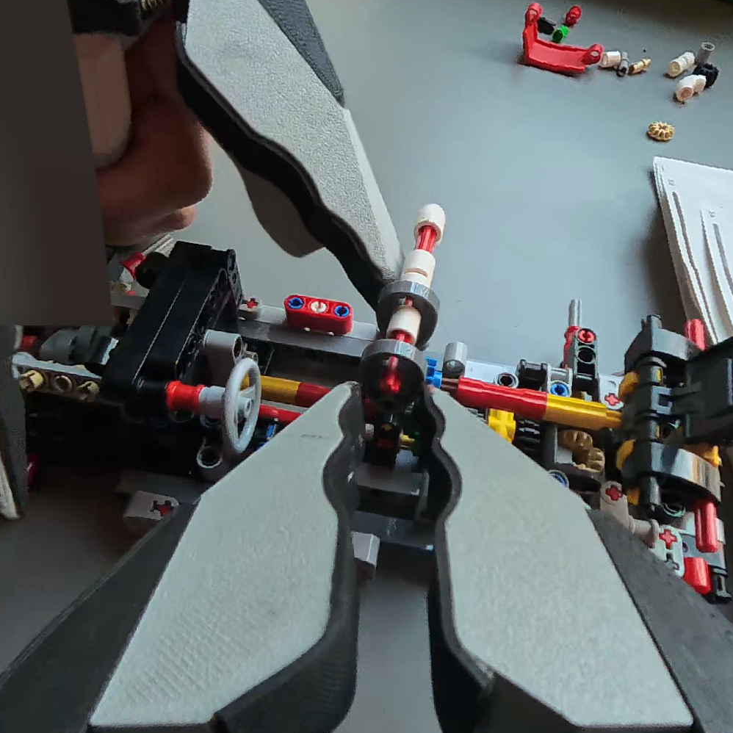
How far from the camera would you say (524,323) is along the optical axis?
0.768ft

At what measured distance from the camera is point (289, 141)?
157 mm

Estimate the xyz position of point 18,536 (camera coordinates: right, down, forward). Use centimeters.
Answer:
(-10.2, 5.1, 17.3)

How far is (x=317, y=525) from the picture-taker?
89 millimetres

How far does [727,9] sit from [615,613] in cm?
47.3

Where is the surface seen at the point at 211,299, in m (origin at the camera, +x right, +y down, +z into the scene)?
(-0.042, -0.016, 0.167)

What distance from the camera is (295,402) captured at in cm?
17.5

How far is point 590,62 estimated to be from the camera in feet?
1.147

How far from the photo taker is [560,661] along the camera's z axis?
2.57 inches

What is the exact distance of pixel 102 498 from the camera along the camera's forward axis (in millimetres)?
181

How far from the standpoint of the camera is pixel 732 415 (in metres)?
0.127

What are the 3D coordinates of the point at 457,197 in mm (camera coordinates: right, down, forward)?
(42, -73, 279)

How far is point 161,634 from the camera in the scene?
7.1 centimetres
